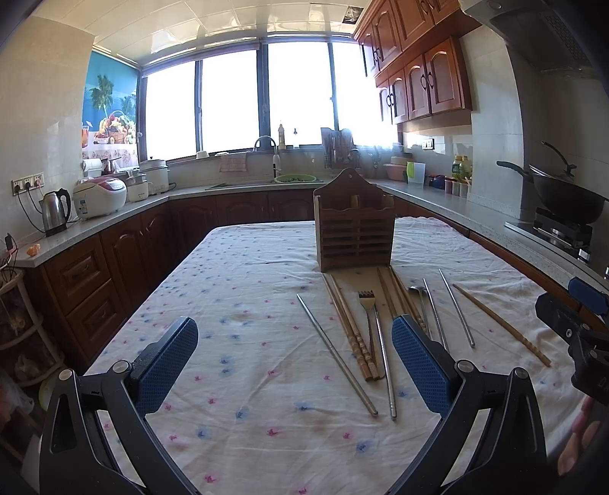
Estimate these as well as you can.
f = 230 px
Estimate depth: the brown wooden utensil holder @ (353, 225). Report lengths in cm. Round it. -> Estimated at 40cm.
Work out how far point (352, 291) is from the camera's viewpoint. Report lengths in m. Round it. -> Estimated at 0.36m.
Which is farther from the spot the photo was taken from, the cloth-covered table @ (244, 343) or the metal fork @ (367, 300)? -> The metal fork is more distant.
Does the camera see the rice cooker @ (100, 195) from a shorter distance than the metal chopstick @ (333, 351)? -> No
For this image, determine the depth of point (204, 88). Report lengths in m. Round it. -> Somewhere near 1.81m.
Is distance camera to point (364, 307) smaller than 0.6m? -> Yes
